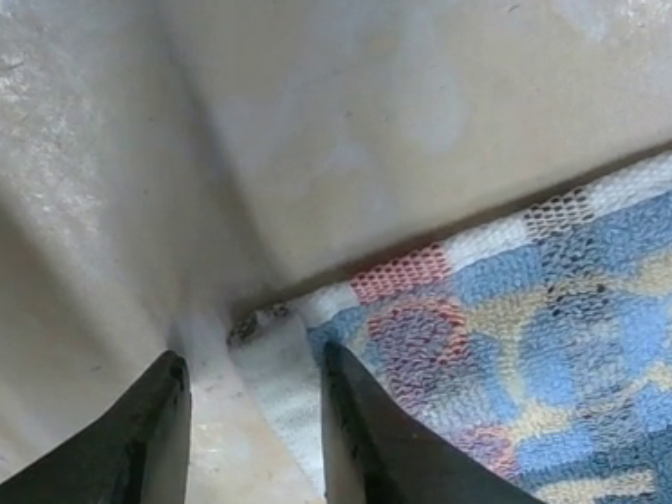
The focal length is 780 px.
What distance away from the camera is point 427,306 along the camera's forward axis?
0.476ft

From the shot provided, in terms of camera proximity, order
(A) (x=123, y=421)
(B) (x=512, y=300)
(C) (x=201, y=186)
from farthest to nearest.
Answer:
1. (B) (x=512, y=300)
2. (C) (x=201, y=186)
3. (A) (x=123, y=421)

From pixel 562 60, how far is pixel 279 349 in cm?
7.0

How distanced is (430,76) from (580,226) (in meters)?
0.040

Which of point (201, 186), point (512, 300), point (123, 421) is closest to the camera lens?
point (123, 421)

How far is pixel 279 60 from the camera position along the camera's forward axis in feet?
0.374

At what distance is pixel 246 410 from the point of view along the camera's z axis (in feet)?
0.514

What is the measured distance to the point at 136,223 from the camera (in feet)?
0.418

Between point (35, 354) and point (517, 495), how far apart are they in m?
0.096

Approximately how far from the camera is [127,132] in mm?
118

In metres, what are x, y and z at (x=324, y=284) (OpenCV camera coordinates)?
(-0.002, 0.006, 0.139)

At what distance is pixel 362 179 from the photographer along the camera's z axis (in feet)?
0.419

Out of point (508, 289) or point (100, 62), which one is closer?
point (100, 62)

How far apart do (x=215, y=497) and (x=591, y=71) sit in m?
0.117

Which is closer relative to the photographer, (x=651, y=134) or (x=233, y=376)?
(x=651, y=134)

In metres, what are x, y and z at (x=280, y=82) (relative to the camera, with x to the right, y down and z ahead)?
(-0.008, -0.025, 0.116)

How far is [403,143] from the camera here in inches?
4.91

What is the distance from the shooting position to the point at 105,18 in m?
0.107

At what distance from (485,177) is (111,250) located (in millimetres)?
63

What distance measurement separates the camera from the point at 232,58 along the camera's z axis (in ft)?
0.370

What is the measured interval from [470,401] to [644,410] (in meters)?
0.038

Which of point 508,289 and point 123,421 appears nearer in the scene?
point 123,421

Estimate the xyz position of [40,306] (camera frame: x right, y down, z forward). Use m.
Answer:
(-0.053, 0.010, 0.135)
